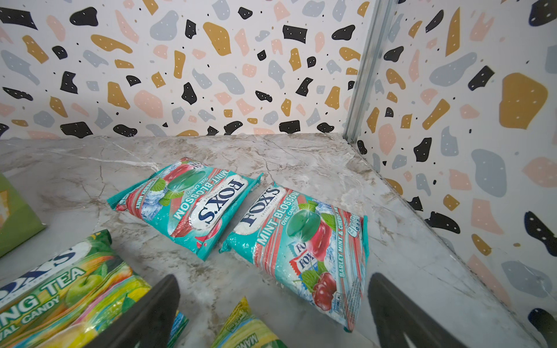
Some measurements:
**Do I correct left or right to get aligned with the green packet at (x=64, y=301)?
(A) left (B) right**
A

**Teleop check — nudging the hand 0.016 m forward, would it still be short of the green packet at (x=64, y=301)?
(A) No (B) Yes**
B

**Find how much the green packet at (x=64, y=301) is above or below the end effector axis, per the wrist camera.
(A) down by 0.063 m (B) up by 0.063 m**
A

